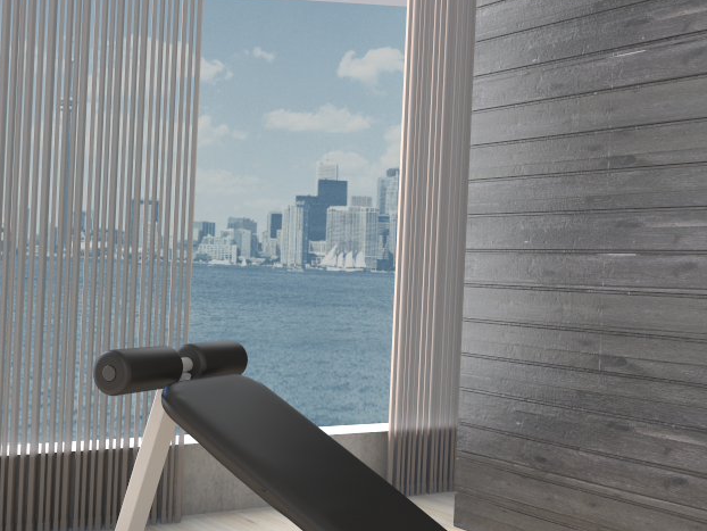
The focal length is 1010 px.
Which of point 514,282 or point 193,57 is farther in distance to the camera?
point 193,57

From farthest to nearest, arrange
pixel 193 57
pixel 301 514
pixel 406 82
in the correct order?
1. pixel 193 57
2. pixel 406 82
3. pixel 301 514

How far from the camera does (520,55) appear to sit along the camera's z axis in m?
3.52

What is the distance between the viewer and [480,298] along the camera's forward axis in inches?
143

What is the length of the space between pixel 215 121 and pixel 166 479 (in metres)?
29.8

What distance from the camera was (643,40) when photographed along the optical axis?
309 cm

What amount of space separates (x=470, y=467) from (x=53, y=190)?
5.71 ft

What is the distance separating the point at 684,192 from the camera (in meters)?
2.95

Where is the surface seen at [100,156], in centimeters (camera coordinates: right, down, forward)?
(-85, -37, 337)

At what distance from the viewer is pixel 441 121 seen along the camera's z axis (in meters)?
4.22

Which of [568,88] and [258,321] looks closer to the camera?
[568,88]

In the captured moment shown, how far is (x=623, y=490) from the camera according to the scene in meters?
3.08

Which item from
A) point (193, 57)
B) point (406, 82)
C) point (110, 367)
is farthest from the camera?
point (193, 57)

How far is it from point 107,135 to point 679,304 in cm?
190

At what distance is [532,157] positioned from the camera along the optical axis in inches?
136

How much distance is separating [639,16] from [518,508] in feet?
5.40

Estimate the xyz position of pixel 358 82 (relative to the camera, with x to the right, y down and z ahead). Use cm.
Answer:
(16, -598, 3306)

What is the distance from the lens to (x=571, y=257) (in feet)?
10.8

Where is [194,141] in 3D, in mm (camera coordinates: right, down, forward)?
(-561, -438, 3554)

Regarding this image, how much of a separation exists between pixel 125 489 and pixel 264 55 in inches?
1196

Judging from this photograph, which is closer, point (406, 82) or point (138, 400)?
point (138, 400)

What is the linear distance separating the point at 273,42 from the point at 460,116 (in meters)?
29.4

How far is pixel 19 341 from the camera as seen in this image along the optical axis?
3.22 metres
